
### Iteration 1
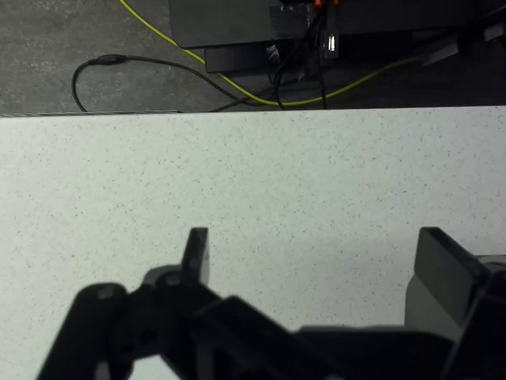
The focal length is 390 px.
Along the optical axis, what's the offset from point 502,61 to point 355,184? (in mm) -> Around -883 millimeters.
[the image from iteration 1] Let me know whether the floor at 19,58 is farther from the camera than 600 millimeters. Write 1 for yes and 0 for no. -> 1
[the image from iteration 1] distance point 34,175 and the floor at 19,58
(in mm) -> Around 1153 millimeters.

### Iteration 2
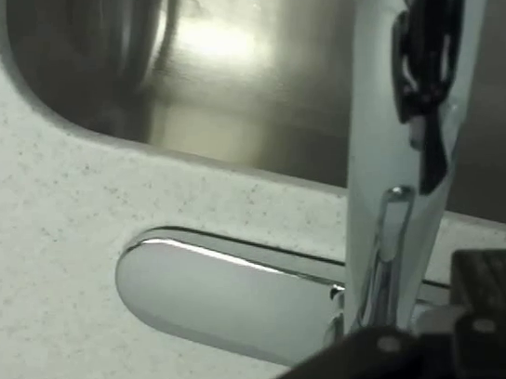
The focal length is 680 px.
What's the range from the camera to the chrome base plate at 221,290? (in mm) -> Around 330 millimeters.
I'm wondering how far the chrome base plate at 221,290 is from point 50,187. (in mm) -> Around 94 millimeters.
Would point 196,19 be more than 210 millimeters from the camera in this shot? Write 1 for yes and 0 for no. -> 1
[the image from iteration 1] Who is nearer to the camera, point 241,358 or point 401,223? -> Point 241,358.

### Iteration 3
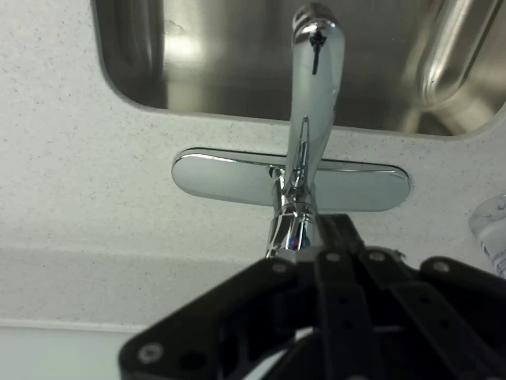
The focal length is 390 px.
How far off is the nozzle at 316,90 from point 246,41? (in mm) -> Around 311 millimeters.
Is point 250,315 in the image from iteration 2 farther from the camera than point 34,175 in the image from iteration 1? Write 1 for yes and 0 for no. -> 0
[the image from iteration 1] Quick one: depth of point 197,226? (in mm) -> Around 410 millimeters.
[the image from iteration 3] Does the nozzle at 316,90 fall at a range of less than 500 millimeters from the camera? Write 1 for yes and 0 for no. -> 1
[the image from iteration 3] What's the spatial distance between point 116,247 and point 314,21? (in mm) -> Around 398 millimeters.
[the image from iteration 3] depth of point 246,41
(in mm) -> Around 481 millimeters.
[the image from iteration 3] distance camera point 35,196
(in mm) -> Around 437 millimeters.
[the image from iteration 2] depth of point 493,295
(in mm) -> Around 135 millimeters.
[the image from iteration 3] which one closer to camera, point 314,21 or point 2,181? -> Point 314,21.
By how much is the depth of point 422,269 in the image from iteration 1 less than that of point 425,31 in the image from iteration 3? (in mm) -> 306 millimeters.
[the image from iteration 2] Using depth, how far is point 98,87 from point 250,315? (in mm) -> Around 158 millimeters.
